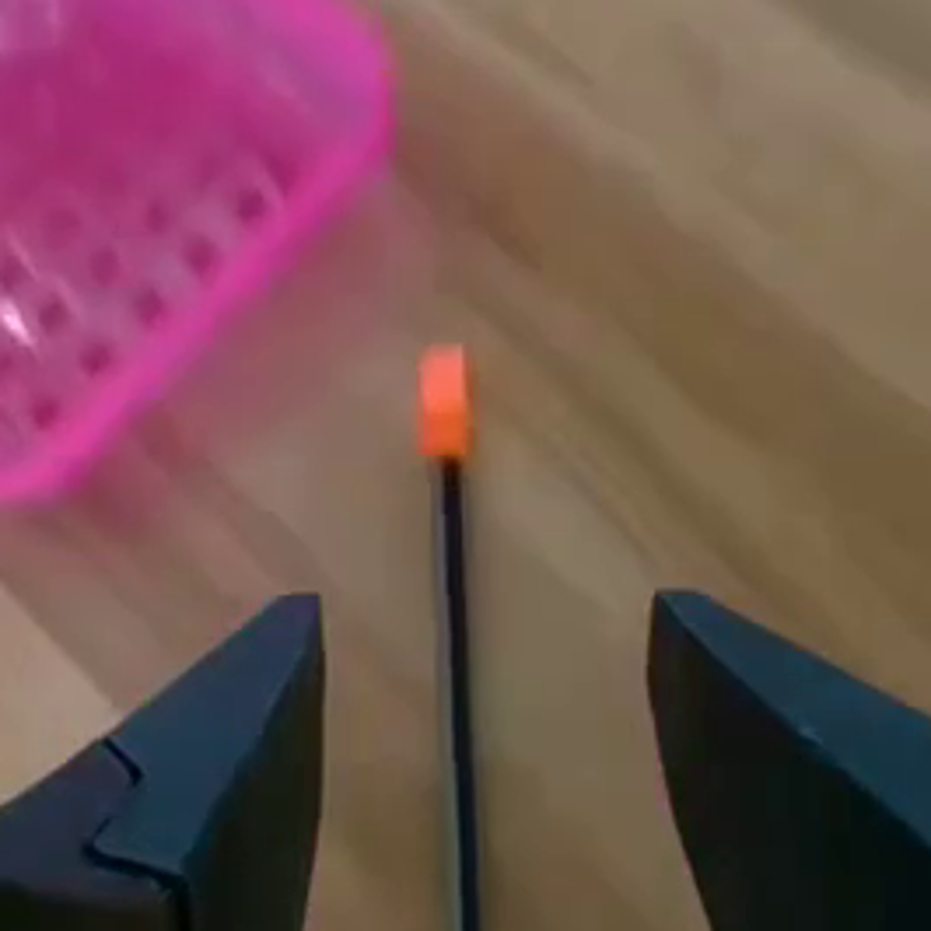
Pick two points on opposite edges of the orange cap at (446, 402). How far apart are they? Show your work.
Physical size ≈ 2.4 cm
Edge pixels: (446, 348), (446, 456)
Size in pixels = 456 − 348 = 108 px
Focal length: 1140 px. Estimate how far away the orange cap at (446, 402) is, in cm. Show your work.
Depth = focal length × physical size ÷ size in pixels = 1140 × 2.4 ÷ 108 = 25.3 cm
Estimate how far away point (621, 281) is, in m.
0.253
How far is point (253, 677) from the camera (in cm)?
8.6
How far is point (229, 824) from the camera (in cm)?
6.8
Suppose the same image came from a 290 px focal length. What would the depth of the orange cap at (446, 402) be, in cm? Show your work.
Depth = focal length × physical size ÷ size in pixels = 290 × 2.4 ÷ 108 = 6.4 cm
